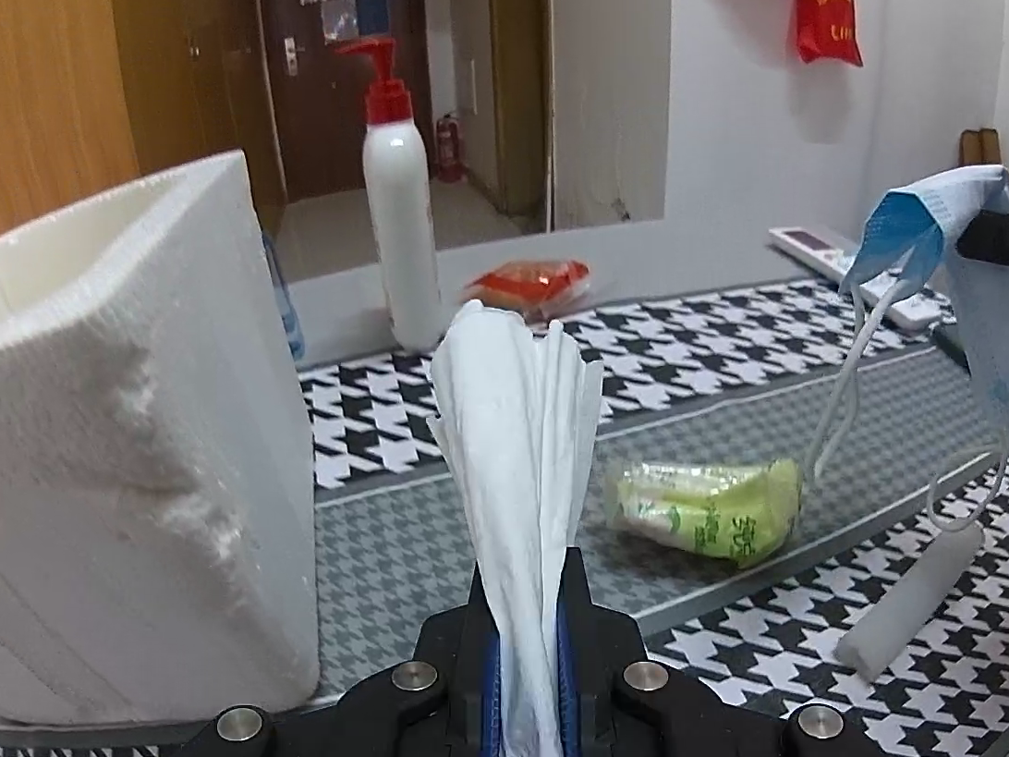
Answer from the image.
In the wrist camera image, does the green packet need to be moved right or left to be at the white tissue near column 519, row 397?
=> left
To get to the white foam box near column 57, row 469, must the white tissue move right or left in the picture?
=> left
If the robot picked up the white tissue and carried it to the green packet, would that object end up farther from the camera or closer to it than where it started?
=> farther
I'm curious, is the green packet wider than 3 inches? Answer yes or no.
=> no
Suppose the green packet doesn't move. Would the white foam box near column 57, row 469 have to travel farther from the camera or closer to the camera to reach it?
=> farther
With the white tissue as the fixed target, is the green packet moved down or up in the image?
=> up
